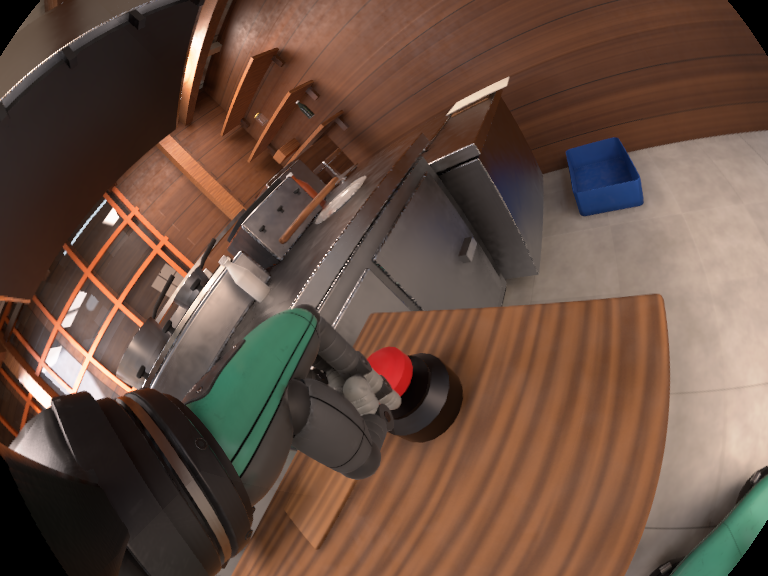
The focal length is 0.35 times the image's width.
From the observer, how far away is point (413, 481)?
248mm

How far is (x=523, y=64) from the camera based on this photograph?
3.945 ft

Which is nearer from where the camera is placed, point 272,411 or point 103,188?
point 272,411

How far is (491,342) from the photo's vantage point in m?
0.31

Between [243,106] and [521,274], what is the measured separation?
3185 mm

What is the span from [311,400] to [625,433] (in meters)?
0.25

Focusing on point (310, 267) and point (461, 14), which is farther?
point (461, 14)

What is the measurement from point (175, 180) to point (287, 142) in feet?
4.46

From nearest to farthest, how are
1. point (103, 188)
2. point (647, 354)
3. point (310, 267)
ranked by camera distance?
point (647, 354), point (310, 267), point (103, 188)

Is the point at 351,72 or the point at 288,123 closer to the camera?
the point at 351,72

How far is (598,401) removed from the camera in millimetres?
177

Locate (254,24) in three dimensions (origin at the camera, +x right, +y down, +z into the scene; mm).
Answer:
(-1230, -2504, 1468)

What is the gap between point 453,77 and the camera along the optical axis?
1.52 meters

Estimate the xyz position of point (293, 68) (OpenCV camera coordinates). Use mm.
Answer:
(-855, -2075, 1860)

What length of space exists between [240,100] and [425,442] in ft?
10.51

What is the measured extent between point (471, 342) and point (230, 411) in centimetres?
31.2

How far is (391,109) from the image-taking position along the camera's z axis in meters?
1.96

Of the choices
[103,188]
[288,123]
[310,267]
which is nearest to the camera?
[310,267]

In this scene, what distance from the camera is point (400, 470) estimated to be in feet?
0.88

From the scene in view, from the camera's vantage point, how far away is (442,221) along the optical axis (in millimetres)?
940

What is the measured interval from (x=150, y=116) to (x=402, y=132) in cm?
198.2

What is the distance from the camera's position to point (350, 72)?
1768 mm

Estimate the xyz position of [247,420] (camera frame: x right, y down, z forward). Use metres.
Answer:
(-0.040, 0.038, 0.065)
